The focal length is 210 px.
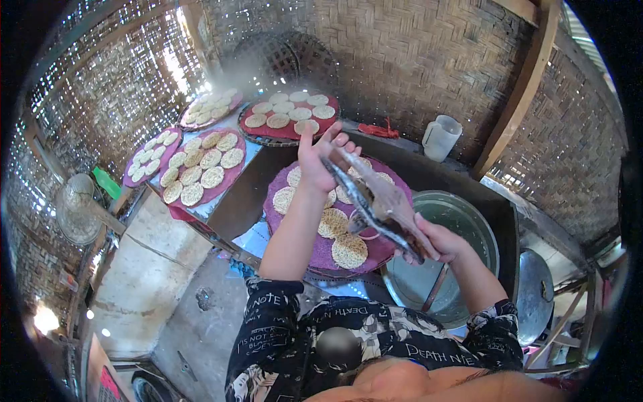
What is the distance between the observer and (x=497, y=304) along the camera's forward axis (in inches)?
8.80

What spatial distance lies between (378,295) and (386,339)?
0.379m

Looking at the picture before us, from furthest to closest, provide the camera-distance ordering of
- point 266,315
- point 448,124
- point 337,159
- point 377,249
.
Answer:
point 448,124 > point 377,249 > point 337,159 > point 266,315

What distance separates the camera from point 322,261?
1.491ft

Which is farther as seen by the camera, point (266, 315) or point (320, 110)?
point (320, 110)

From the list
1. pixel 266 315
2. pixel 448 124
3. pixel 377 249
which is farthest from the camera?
pixel 448 124

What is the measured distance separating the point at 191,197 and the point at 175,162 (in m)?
0.217

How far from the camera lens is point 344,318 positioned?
0.303 m

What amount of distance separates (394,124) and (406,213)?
2.070 feet

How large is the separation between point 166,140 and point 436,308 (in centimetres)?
124.5

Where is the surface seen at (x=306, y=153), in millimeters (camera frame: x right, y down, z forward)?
(-25, -82, 339)

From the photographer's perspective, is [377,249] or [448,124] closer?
[377,249]

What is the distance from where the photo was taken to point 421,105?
2.169ft

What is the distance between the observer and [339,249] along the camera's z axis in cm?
46.1

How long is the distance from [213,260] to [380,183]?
153.4 centimetres

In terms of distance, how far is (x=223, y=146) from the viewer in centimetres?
62.7

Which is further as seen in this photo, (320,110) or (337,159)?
(320,110)

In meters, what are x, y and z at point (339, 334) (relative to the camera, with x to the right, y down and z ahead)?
(0.026, 0.193, 0.255)

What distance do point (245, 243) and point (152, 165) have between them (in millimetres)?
504

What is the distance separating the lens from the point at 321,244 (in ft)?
1.560

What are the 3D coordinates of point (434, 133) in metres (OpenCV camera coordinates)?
(0.421, -0.257, 0.653)

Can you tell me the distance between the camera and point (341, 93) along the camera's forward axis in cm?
79.3

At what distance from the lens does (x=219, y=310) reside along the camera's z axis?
47.65 inches
